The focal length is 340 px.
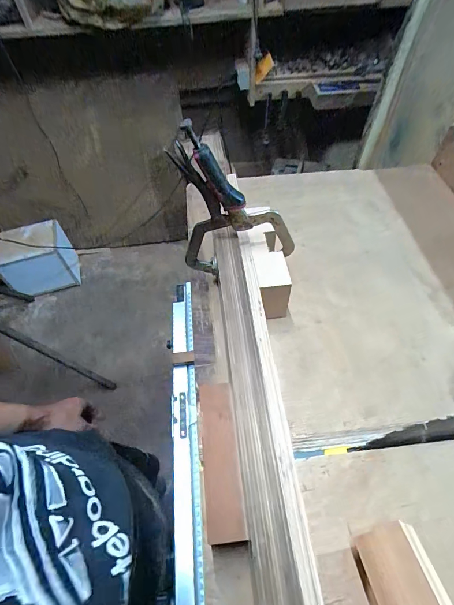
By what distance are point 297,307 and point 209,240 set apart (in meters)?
0.177

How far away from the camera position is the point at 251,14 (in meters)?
1.121

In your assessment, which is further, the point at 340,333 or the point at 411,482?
the point at 340,333

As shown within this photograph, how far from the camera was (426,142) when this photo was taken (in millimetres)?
1469

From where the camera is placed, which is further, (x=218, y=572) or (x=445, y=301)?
(x=445, y=301)

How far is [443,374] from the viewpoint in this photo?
1.583ft

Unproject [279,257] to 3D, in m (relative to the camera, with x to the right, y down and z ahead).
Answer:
(0.081, -0.068, 0.511)

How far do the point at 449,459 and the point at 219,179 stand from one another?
1.494 ft

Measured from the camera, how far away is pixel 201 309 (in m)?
0.561

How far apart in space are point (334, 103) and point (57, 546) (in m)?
1.786

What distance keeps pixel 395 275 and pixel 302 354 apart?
0.225 m

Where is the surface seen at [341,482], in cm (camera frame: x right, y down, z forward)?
(13.8, 21.7, 40.5)

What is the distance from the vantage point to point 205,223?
0.494 meters

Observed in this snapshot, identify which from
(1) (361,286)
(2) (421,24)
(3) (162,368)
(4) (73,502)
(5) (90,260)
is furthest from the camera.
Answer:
(5) (90,260)

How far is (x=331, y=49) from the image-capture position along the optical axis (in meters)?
1.311

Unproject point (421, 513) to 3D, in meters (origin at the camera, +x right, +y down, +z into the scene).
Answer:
(0.224, 0.243, 0.386)

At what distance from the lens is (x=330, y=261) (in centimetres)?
59.5

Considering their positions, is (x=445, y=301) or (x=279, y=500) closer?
(x=279, y=500)

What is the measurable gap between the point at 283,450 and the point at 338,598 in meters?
0.165

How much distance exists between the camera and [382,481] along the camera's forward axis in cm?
40.5

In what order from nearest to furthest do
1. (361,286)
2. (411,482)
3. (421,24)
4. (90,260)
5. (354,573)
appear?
(354,573)
(411,482)
(361,286)
(421,24)
(90,260)

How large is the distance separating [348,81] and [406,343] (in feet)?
4.596

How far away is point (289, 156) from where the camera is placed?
6.291 feet
